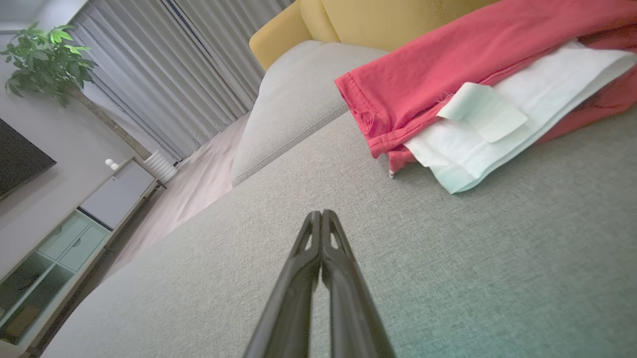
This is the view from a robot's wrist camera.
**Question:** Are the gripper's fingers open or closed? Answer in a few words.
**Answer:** Closed, tips together

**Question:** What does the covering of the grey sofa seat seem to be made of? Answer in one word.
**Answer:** Fabric

**Question:** What distance separates the red garment at pixel (448, 65) from the camera? A rough figure will do. Reply in plain English.
**Answer:** Close to 201 millimeters.

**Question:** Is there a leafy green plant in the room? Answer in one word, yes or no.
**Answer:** Yes

**Question:** So which is further, the spot at pixel (85, 84) or the spot at pixel (537, 124)? Reply in plain English.
**Answer:** the spot at pixel (85, 84)

**Question:** Could you estimate how far the spot at pixel (522, 130) is from the camera? A rough figure will do. Reply in plain English.
**Answer:** Looks like 151 millimeters.

**Question:** Does the camera see the spot at pixel (110, 142) from a shorter distance than the grey sofa seat at pixel (448, 273)? (Y/N)
**Answer:** N

